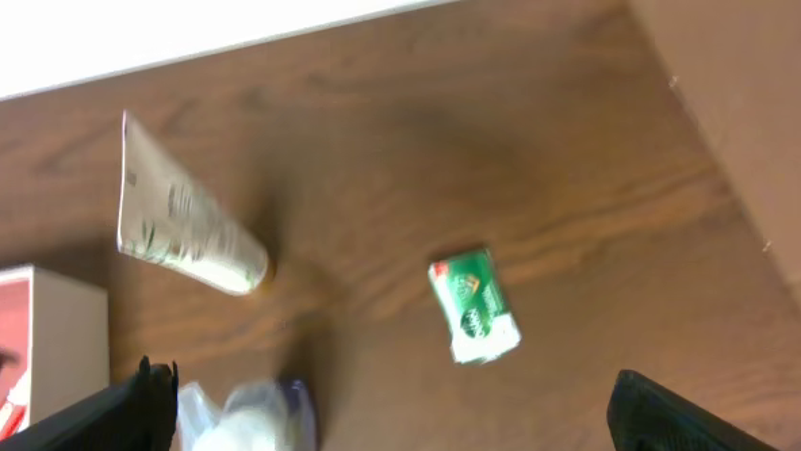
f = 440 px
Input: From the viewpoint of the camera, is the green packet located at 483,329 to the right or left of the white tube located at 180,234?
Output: right
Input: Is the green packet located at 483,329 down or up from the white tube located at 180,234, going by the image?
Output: down
